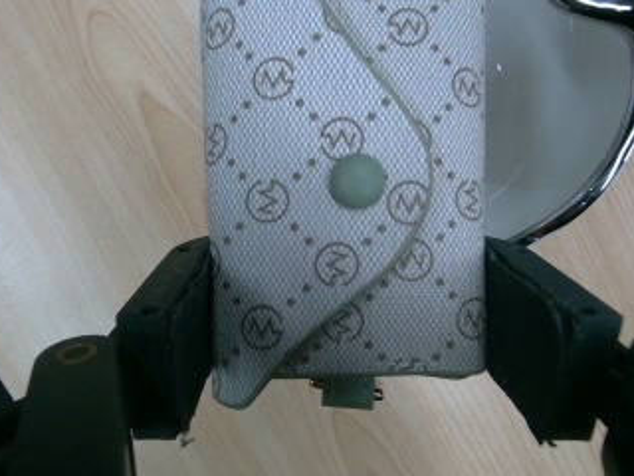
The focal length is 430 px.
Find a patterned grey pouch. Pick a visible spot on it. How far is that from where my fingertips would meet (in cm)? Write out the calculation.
Where the fingertips would meet: pixel (344, 262), depth: about 11.2 cm
Patterned grey pouch: pixel (341, 199), depth: about 7.5 cm
Forward = object depth - fingertip depth = 7.5 - 11.2 = -3.7 cm
Right of the fingertips: about -0.3 cm
Down from the fingertips: about -1.3 cm
Total distance = sqrt(forward^2 + right^2 + down^2) = sqrt((-3.7)^2 + (-0.3)^2 + (-1.3)^2) = 3.9 cm
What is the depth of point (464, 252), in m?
0.078
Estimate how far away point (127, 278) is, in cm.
20.8
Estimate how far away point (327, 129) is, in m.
0.075
